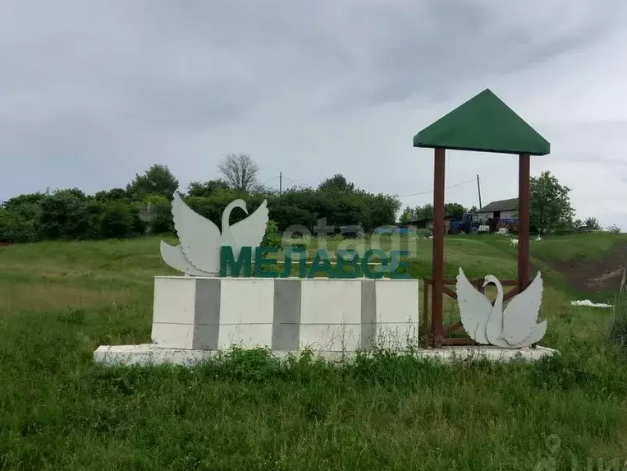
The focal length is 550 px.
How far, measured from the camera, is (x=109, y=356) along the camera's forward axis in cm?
635

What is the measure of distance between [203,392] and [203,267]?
1.89m

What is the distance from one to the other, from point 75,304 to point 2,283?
5192 millimetres

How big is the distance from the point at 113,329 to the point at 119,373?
2866 mm

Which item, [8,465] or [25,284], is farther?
[25,284]

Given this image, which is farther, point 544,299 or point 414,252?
point 544,299

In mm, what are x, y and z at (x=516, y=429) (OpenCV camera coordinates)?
(1649, 1573, 4375)

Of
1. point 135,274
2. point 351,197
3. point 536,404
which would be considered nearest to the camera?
point 536,404

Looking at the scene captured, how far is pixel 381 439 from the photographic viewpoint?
420 cm

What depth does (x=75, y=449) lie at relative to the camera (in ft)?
13.9

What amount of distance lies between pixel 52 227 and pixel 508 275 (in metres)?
29.6

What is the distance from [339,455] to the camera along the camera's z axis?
3.95 metres

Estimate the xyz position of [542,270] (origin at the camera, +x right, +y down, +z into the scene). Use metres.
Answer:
(10.74, 1.62, 25.33)

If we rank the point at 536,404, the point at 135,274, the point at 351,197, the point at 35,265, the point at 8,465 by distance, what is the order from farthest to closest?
the point at 351,197 → the point at 35,265 → the point at 135,274 → the point at 536,404 → the point at 8,465

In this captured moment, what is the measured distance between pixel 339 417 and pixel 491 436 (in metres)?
1.28

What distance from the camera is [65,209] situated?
122 feet

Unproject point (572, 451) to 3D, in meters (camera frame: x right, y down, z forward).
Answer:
(1.96, 1.63, 4.04)

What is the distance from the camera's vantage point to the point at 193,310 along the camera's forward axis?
656cm

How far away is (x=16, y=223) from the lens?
4201 cm

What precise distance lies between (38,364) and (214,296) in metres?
2.10

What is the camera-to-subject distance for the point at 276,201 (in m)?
41.3

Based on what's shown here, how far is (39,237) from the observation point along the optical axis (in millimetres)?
38026

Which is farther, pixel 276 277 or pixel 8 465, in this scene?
pixel 276 277
